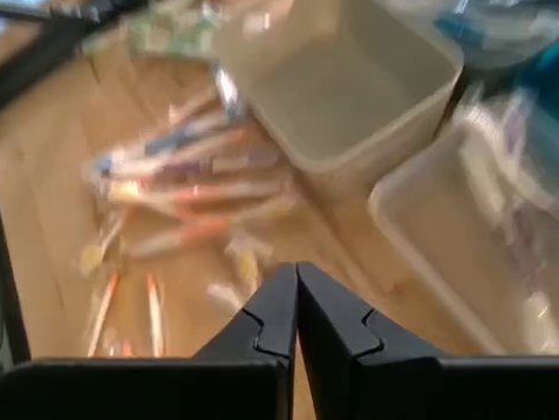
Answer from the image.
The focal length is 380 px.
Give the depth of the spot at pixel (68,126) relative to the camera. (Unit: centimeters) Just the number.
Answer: 47.3
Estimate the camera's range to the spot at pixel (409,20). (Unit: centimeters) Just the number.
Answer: 29.6
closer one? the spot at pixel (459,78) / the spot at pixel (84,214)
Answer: spot at pixel (459,78)
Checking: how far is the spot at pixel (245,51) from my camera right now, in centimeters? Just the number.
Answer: 38.0
